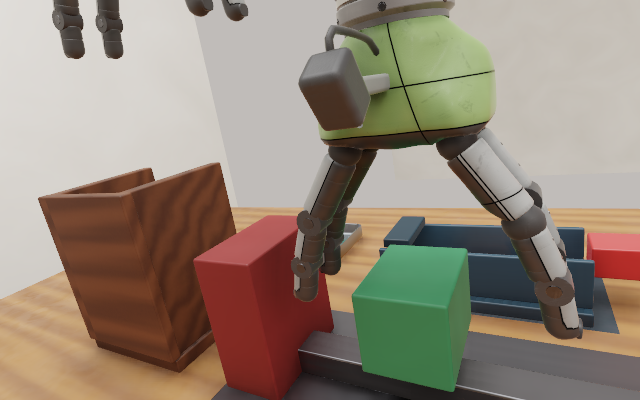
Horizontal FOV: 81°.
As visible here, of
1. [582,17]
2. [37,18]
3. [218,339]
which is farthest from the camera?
[582,17]

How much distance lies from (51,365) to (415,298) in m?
0.425

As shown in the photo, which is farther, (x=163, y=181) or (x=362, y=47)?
(x=163, y=181)

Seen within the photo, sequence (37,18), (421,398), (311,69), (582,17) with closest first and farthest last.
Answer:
(311,69), (421,398), (37,18), (582,17)

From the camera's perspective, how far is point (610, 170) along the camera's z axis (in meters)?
3.087

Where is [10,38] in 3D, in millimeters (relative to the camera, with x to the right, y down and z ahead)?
(-766, -400, 933)

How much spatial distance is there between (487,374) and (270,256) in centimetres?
17.3

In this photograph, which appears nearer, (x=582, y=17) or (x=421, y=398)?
(x=421, y=398)

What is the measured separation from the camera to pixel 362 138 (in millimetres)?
193

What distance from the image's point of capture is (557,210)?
608mm

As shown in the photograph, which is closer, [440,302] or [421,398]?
[440,302]

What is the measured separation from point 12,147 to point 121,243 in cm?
85.2

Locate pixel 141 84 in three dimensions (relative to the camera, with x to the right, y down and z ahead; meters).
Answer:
(-0.589, -0.381, 1.245)

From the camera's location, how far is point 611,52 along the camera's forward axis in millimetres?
2854

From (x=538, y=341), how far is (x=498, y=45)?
3.442m

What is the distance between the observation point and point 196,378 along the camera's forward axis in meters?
0.361

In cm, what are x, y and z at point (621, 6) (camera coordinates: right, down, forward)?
(219.7, -141.0, 274.8)

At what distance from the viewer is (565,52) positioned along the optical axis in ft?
9.789

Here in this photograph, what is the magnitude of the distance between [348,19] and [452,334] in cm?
18.4

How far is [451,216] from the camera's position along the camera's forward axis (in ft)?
2.157

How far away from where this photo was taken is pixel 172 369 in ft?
1.228

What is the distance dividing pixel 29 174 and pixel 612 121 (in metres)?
3.702

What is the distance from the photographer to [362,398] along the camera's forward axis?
0.939 ft
